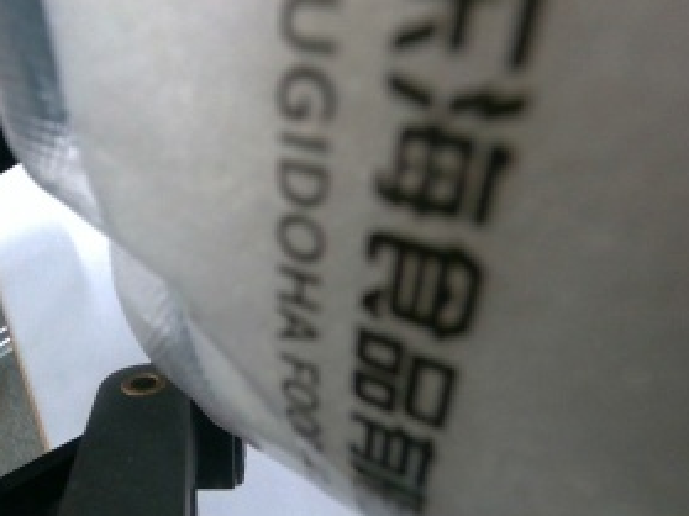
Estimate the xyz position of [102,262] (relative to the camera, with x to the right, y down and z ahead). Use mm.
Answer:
(-131, 3, 278)

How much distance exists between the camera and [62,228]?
0.987 ft

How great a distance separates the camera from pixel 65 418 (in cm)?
22.4

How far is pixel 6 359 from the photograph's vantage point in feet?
3.573

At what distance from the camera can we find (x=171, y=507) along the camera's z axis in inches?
2.48

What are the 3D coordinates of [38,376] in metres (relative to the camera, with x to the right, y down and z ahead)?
(-0.147, 0.057, 0.240)

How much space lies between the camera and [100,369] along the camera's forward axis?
9.32 inches

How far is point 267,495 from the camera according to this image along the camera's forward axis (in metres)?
0.191

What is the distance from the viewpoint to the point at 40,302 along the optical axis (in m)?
0.270

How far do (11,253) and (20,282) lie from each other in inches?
1.14

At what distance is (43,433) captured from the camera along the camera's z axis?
222 millimetres

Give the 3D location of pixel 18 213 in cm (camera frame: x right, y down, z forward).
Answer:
(-20.6, -2.9, 31.8)

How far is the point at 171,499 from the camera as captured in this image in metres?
0.064
